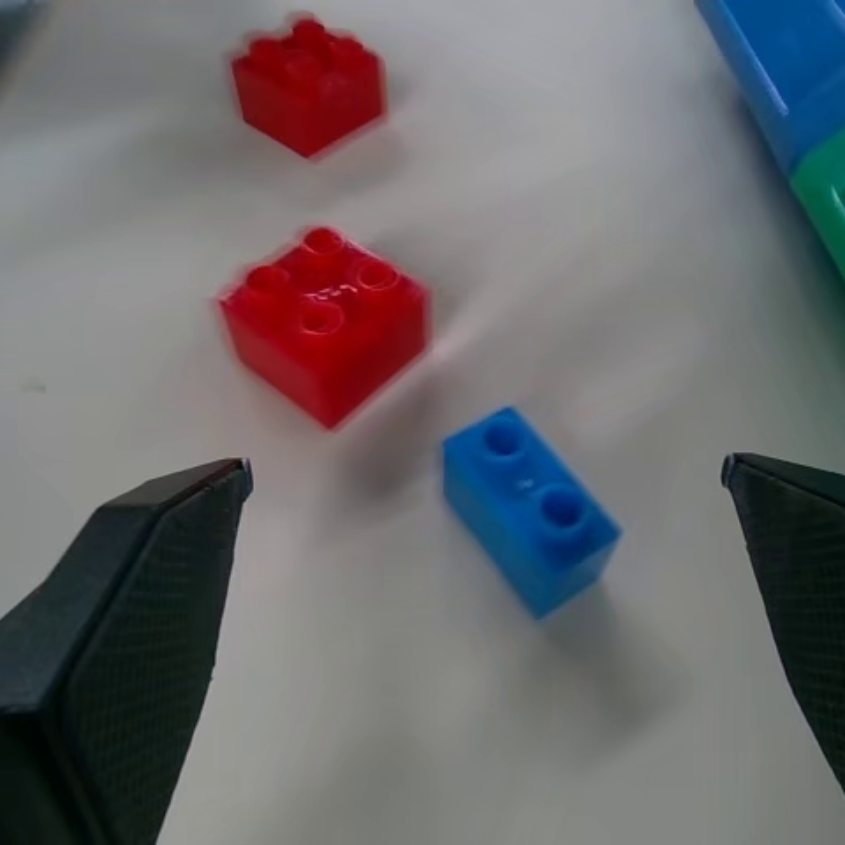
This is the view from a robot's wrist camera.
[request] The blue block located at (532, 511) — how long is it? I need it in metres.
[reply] 0.036 m
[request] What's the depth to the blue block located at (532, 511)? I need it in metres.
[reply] 0.117 m
